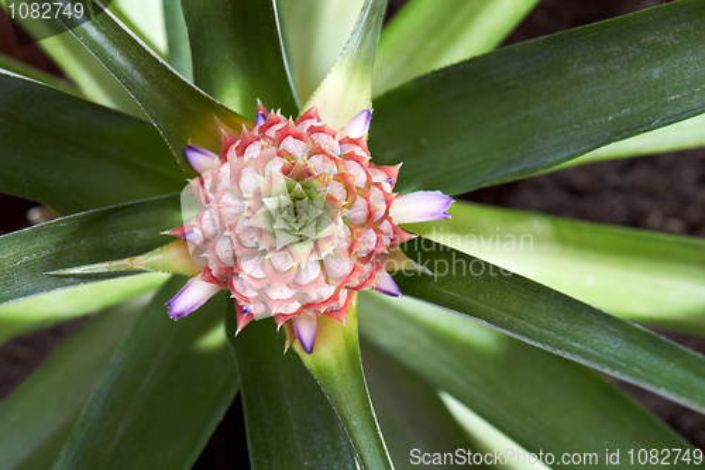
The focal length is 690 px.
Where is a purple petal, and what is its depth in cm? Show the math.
Position in the image: (420, 206)
Edges: (389, 211), (453, 201)
Span in the image = sqrt((453 - 389)**2 + (211 - 201)**2) = 65 px
True span ~ 1.8 cm
Distance = focal length * true span / span in the image = 690 * 1.8 / 65 = 19.1 cm
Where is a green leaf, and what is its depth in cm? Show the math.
Position in the image: (512, 381)
Edges: (360, 305), (687, 446)
Span in the image = sqrt((687 - 360)**2 + (446 - 305)**2) = 356 px
True span ~ 13.5 cm
Distance = focal length * true span / span in the image = 690 * 13.5 / 356 = 26.2 cm
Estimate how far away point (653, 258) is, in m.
0.280
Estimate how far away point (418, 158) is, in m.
0.238
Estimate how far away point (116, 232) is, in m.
0.204
